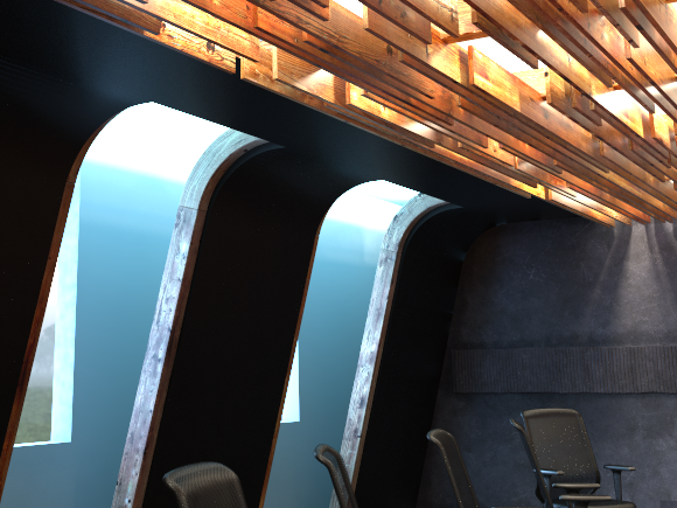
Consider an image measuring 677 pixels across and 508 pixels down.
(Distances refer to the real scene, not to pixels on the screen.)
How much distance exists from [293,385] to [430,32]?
667 cm

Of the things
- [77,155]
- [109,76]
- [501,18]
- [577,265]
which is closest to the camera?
[501,18]

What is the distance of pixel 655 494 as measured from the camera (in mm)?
10463

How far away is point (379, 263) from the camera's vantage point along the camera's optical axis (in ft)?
33.4

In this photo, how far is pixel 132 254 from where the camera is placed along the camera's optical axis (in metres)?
8.39

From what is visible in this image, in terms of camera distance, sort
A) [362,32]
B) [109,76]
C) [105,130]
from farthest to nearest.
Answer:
[105,130] → [109,76] → [362,32]

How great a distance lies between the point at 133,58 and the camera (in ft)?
16.2

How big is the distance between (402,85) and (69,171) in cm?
212

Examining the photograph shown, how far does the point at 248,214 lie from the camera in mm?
7710

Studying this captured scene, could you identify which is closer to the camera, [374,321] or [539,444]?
[539,444]

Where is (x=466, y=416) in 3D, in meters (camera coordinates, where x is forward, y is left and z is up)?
(11.41, -1.35, -1.70)

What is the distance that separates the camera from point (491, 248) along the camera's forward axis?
1141cm

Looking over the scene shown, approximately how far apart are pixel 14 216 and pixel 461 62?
8.62 feet

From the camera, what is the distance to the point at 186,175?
9114 millimetres

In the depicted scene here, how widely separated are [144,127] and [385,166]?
2.19 m

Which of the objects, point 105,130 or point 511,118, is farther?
point 105,130

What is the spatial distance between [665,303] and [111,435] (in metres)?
5.62

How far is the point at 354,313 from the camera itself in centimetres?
1180

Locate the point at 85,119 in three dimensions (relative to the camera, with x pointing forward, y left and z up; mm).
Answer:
(5787, 1456, 765)

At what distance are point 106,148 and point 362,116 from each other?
319 cm

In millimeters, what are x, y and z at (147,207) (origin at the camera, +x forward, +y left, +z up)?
(8600, 1610, 389)

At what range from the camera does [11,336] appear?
19.3 feet

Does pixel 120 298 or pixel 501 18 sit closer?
pixel 501 18
